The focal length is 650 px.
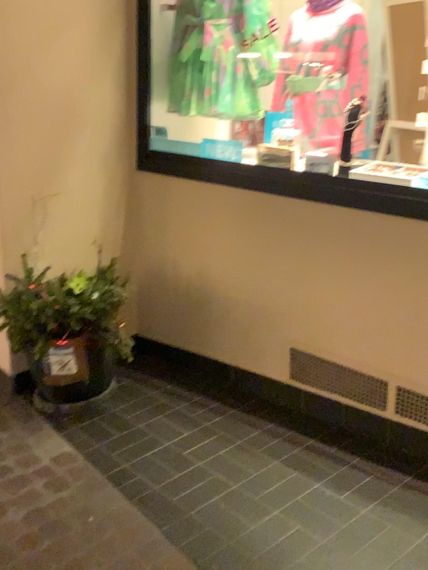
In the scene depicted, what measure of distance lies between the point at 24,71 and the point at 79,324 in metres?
1.14

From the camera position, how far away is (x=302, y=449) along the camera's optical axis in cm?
253

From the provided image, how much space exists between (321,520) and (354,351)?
0.66 metres

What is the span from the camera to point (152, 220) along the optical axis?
3164mm

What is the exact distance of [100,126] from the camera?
3.12 m

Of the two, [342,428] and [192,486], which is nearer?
[192,486]

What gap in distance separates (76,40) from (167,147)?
66 cm

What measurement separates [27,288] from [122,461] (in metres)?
0.91

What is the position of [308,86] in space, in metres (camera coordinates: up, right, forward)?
(0.94, 0.45, 3.01)

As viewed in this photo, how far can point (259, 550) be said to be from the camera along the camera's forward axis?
6.65 feet

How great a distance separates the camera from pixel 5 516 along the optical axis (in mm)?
2251

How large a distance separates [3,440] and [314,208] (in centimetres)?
159

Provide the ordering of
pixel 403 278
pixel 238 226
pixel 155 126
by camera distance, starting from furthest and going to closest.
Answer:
pixel 155 126
pixel 238 226
pixel 403 278

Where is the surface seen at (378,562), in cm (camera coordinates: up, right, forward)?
(-80, 48, 194)

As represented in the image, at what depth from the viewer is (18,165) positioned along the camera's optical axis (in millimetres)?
2900

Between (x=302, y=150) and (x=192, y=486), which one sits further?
(x=302, y=150)

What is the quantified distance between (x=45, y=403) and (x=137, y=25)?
181 centimetres

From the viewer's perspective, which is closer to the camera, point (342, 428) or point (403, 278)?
point (403, 278)

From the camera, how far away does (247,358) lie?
295 cm

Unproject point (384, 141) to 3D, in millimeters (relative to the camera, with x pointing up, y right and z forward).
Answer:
(844, 1004, 3771)

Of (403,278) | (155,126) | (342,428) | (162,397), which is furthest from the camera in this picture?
(155,126)

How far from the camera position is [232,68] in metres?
2.92

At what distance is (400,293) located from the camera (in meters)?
2.34
